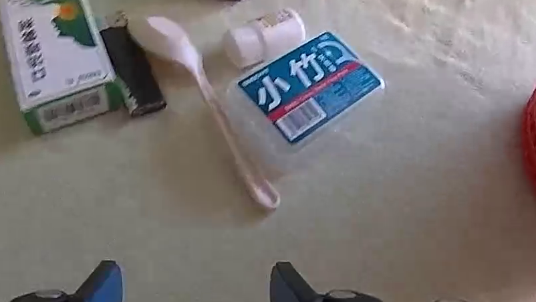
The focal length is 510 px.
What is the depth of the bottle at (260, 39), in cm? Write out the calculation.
Actual size ≈ 5.1 cm
Edge pixels: (225, 53), (303, 24)
Size in pixels = √((303 − 225)² + (53 − 24)²) = 83 px
Distance = focal length × actual size ÷ size in pixels = 510 × 5.1 ÷ 83 = 31.3 cm
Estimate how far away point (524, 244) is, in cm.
26.7
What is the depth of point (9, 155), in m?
0.284
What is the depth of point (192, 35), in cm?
32.3
